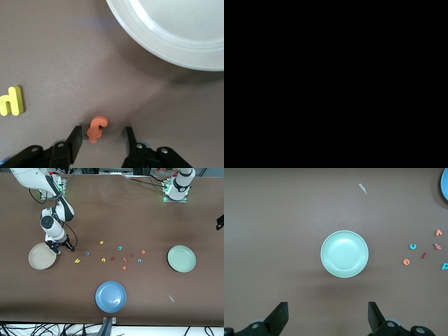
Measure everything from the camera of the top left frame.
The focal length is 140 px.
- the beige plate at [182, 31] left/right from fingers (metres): right by 0.08
